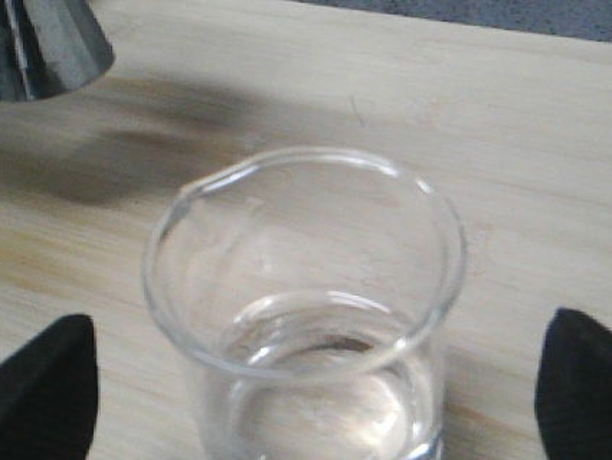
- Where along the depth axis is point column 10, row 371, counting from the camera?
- 9.6 centimetres.
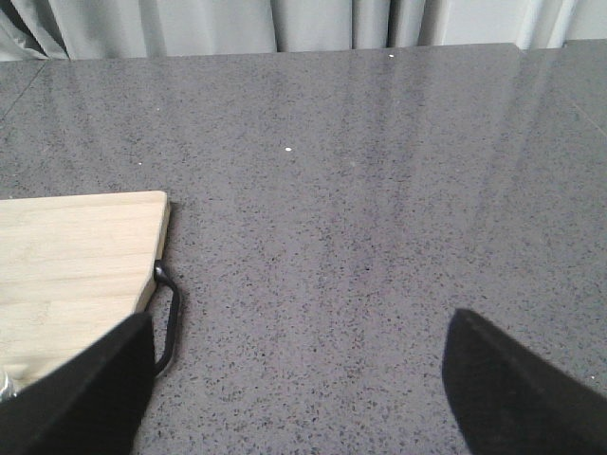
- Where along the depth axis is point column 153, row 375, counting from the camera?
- 11.2 centimetres.
